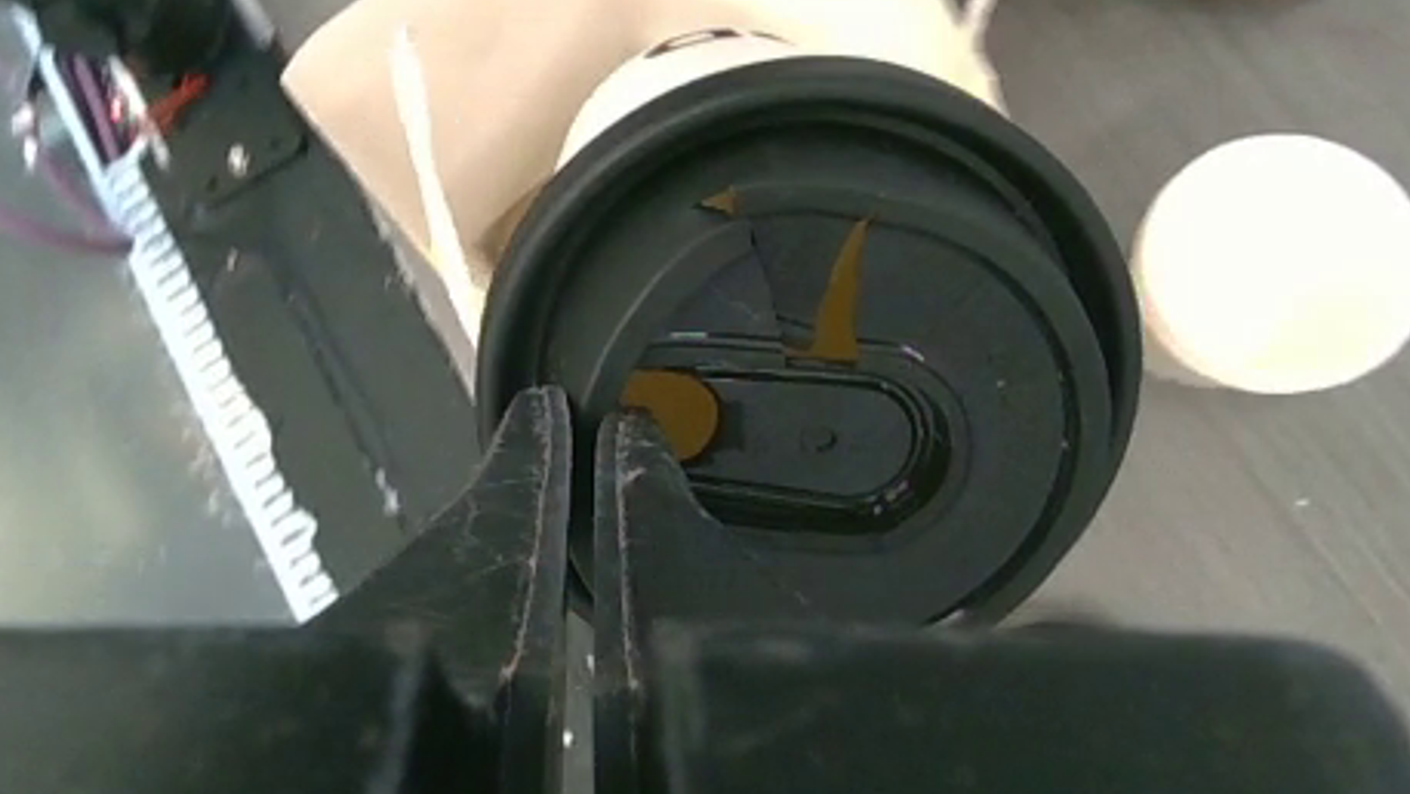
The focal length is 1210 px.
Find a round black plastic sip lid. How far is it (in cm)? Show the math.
Position in the image: (866, 309)
Endpoints: (556, 176), (1112, 469)
Size in pixels = √((1112 - 556)² + (469 - 176)²) = 628 px
True size ≈ 7.8 cm
Distance = focal length · true size / size in pixels = 1210 · 7.8 / 628 = 15.0 cm
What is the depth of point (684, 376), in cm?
14.7
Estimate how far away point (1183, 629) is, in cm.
50.1
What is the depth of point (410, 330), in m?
0.602
